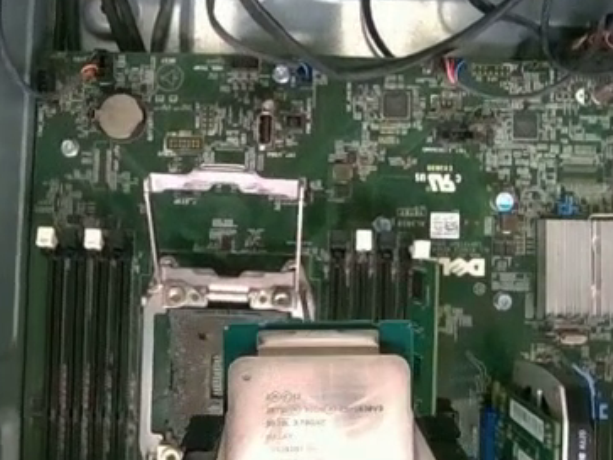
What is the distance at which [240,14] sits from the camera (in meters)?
0.310

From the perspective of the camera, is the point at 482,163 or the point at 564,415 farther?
the point at 482,163

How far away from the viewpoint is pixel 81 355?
0.971 feet

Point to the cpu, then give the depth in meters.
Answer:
(320, 445), 0.156 meters

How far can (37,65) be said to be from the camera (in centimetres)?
29.4

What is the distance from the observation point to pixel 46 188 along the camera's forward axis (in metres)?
0.296

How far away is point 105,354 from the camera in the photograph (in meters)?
0.297

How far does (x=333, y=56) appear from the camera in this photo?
29.7 centimetres

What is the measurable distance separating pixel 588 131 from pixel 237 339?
21.2cm

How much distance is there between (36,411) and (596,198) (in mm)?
266

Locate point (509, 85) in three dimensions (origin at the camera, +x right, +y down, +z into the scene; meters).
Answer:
(0.091, -0.065, 0.300)

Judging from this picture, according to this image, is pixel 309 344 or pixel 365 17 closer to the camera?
pixel 309 344

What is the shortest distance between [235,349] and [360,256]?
0.138 meters

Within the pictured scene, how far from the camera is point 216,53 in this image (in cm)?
31.0

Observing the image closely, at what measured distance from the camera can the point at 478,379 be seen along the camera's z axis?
301 mm

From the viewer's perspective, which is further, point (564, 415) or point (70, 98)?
point (70, 98)

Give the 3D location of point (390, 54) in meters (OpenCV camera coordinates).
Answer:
(0.038, -0.079, 0.300)

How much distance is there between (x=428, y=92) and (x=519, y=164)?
2.04 inches
